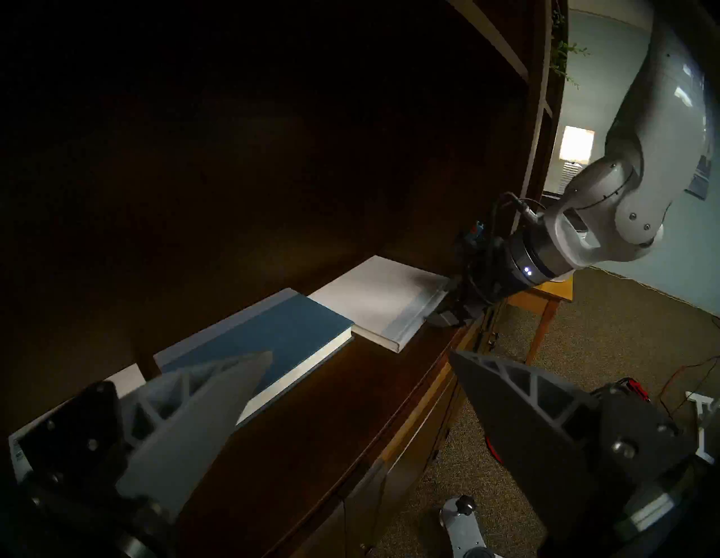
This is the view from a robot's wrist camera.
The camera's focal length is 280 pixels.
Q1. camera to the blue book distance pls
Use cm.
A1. 39.4 cm

